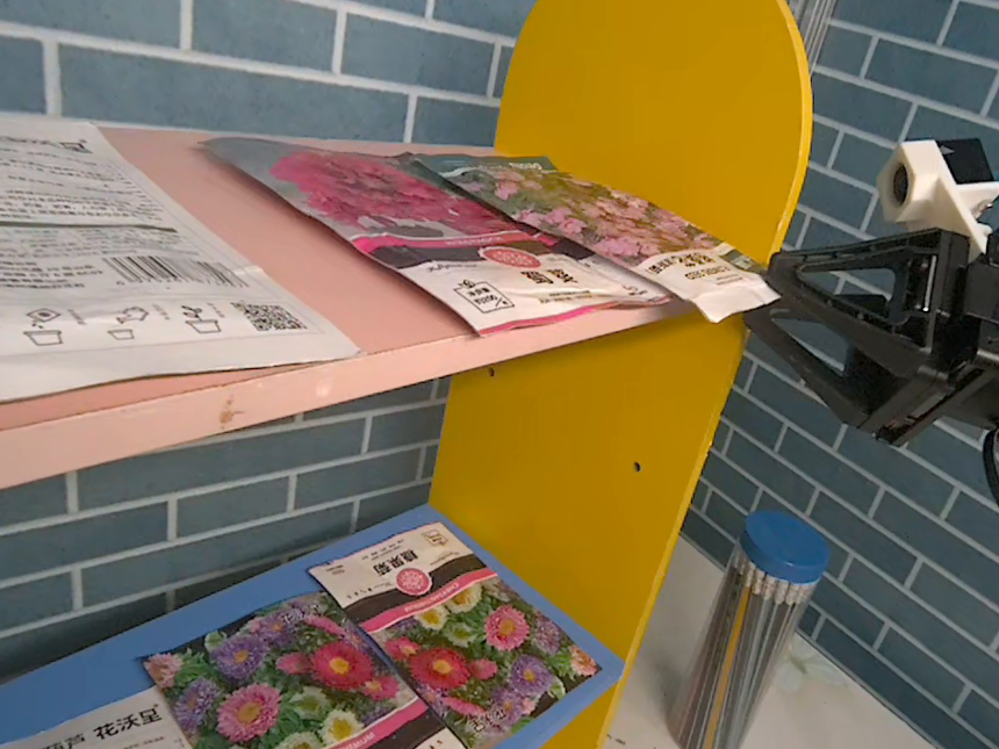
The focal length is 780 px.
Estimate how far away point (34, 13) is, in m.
0.389
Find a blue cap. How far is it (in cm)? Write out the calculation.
Pixel: (787, 548)
Opposite edges: (742, 532), (827, 561)
Apparent size = sqrt((827 - 742)**2 + (561 - 532)**2) = 90 px
Actual size ~ 6.7 cm
Depth = focal length * actual size / apparent size = 780 * 6.7 / 90 = 58.1 cm
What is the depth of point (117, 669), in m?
0.415
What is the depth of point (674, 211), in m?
0.433
